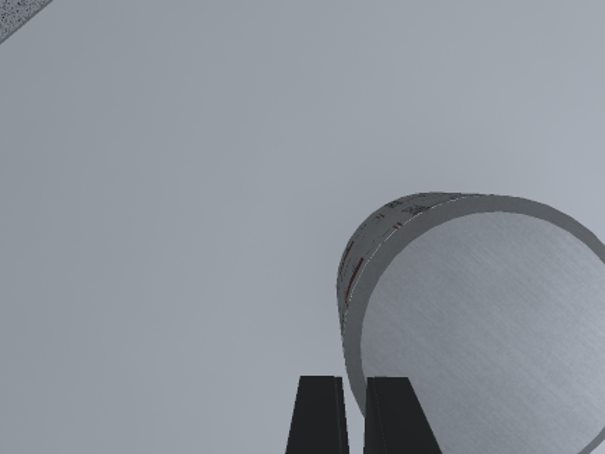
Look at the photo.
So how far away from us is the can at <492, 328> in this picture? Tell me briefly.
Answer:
Estimated at 177 mm.
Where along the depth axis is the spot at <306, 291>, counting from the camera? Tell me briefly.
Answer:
Around 289 mm.
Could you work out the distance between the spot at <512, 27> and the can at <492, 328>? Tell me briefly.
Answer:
Just about 150 mm.
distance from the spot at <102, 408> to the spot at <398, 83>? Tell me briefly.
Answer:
Best guess: 174 mm.
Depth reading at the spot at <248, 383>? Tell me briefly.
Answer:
291 mm.
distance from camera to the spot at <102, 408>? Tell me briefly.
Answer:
294 mm or so.
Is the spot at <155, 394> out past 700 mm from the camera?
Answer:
No
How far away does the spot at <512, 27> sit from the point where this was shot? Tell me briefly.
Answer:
Somewhere near 281 mm.
